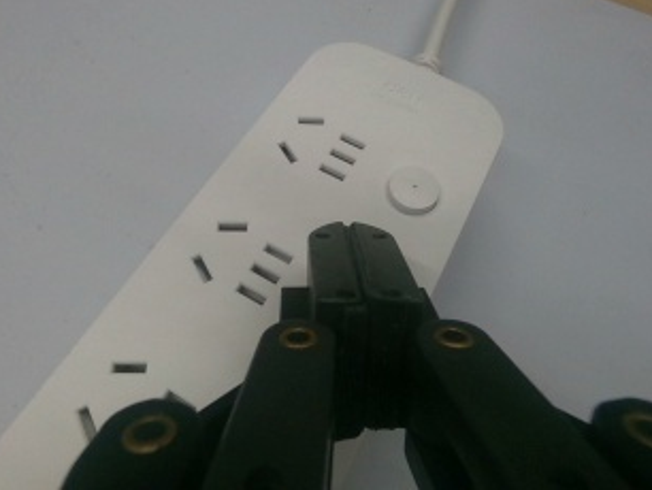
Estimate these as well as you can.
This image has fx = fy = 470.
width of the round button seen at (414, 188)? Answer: About 0.015 metres
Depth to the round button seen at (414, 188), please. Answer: About 0.130 metres
